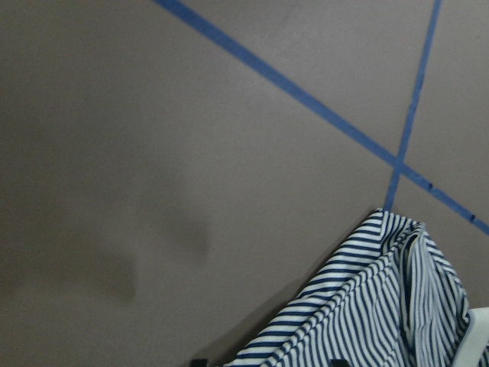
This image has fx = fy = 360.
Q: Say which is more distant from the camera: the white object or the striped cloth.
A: The white object.
